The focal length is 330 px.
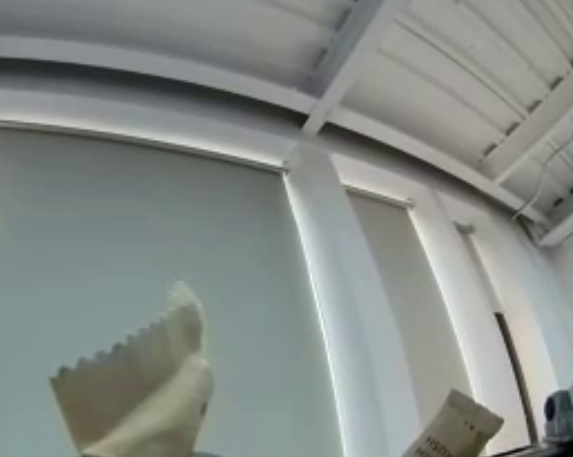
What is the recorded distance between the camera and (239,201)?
1.697m

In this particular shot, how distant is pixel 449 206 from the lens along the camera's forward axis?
108.81 inches

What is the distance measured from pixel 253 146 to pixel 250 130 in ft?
0.334

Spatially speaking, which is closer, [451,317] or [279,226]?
[279,226]

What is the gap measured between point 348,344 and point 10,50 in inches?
76.69

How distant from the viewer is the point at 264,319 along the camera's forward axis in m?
1.357

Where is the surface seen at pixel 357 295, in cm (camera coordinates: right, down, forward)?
(30.4, 27.1, 145.9)

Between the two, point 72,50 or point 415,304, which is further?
point 415,304

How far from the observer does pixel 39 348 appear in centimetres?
77.2

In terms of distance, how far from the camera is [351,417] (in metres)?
1.260

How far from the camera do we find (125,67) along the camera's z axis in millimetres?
1409

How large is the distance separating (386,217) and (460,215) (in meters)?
0.935

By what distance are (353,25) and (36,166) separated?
67.45 inches

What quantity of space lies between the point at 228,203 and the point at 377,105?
1.317 metres

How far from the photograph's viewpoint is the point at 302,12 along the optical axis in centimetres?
172.0

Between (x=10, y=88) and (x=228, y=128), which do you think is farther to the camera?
(x=228, y=128)

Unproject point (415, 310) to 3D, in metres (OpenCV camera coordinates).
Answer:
(0.757, 0.447, 1.991)

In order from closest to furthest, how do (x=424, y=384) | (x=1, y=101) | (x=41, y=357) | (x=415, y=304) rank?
(x=41, y=357), (x=1, y=101), (x=424, y=384), (x=415, y=304)

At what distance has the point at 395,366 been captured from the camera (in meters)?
1.342

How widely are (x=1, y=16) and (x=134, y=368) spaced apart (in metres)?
1.933

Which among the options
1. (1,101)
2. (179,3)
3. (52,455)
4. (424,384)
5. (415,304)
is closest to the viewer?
(52,455)

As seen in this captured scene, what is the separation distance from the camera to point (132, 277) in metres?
1.119

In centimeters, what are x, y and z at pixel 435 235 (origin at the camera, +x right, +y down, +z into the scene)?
(102.8, 2.7, 243.4)
